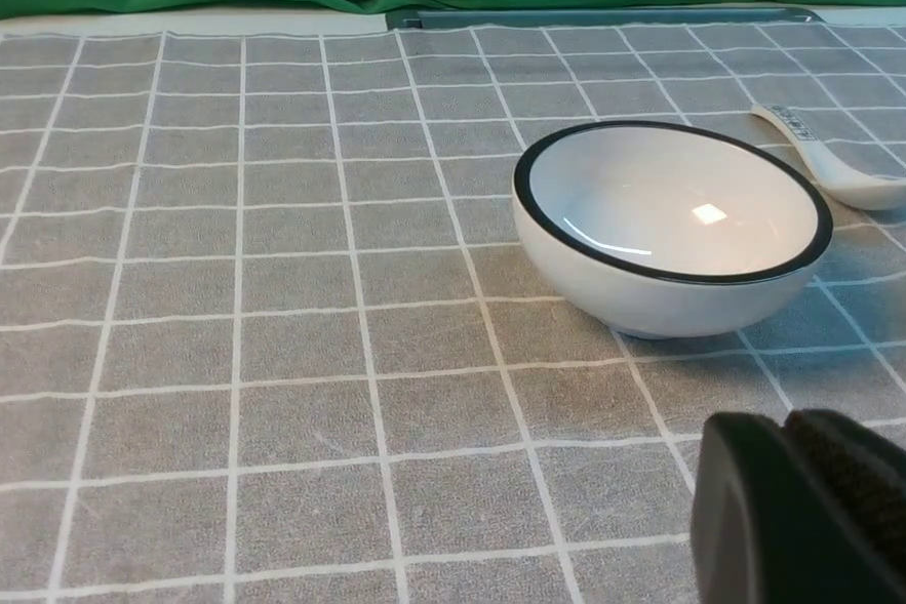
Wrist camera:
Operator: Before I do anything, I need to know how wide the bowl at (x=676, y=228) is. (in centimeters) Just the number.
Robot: 10.8
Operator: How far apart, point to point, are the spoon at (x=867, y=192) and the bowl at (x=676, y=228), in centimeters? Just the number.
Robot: 11.6
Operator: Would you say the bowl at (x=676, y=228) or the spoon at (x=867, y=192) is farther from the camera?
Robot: spoon
